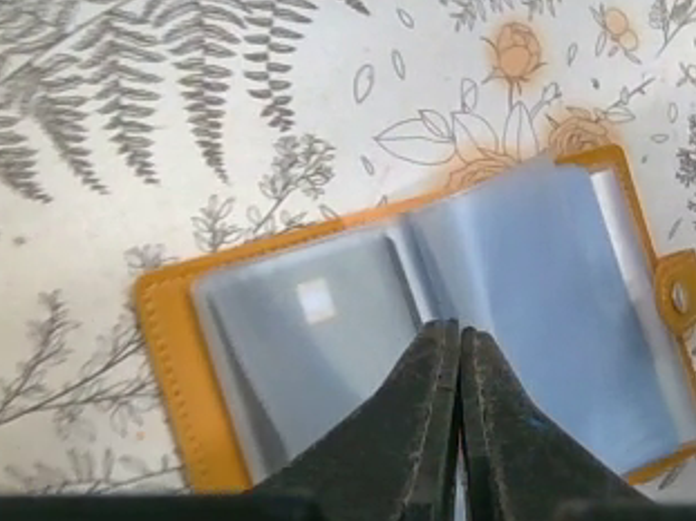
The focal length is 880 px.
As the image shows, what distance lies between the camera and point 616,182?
275 mm

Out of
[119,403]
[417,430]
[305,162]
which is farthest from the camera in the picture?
[305,162]

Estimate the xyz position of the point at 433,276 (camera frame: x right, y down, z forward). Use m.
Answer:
(0.024, 0.004, 0.247)

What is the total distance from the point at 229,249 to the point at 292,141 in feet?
0.116

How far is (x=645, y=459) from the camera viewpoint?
0.259 metres

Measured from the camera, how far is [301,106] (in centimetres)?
24.8

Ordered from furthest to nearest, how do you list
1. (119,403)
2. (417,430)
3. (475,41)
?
1. (475,41)
2. (119,403)
3. (417,430)

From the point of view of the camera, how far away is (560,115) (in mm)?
279

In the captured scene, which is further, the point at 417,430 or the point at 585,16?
the point at 585,16

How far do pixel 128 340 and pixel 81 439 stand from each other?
2.5 cm

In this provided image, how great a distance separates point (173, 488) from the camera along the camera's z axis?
0.222 m

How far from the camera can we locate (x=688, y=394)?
0.269 meters

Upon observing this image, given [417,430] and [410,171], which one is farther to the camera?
[410,171]

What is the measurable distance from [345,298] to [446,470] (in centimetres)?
14.8

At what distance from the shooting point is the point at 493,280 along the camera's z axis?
9.87 inches

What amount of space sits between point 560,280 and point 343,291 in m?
0.068

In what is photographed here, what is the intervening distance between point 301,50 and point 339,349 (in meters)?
0.085

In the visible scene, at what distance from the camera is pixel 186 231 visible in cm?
23.2

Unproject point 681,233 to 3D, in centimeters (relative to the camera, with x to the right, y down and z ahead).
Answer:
(11.5, -0.9, 29.1)

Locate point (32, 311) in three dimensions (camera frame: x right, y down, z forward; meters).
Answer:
(-0.073, 0.012, 0.217)

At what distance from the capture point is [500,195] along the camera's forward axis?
0.254 metres

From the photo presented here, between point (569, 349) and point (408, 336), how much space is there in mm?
50
